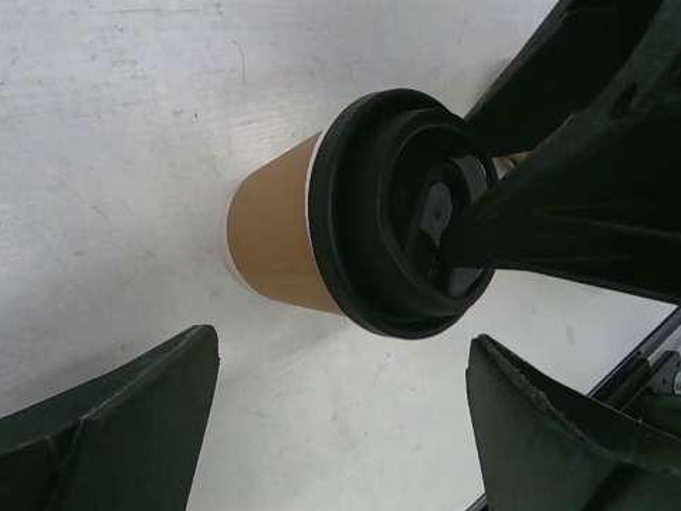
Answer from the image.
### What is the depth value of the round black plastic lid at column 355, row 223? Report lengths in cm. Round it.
17 centimetres.

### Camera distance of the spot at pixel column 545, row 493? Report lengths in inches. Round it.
3 inches.

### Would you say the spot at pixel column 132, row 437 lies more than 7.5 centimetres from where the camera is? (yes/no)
Yes.

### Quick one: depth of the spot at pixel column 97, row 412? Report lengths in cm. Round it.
9 centimetres.

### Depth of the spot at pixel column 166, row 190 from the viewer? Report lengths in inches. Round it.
10 inches.

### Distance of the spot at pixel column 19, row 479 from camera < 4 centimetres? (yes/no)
No.

